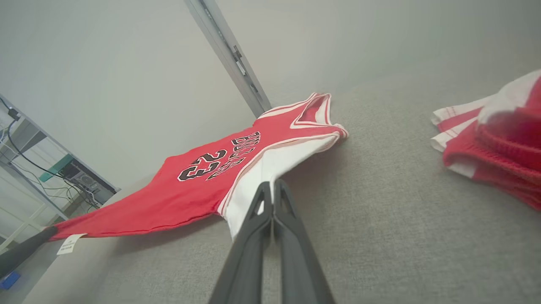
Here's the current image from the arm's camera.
the point at column 170, row 115 to the point at column 199, row 191 depth separation:
50.9 centimetres
the point at column 86, row 177 distance from viewpoint:
141.3 centimetres
the point at column 186, row 256 depth (from camera):
24.0 centimetres
distance camera to the point at column 173, row 102:
75.4 centimetres
the point at column 63, row 211 camera depth:
155.8 centimetres
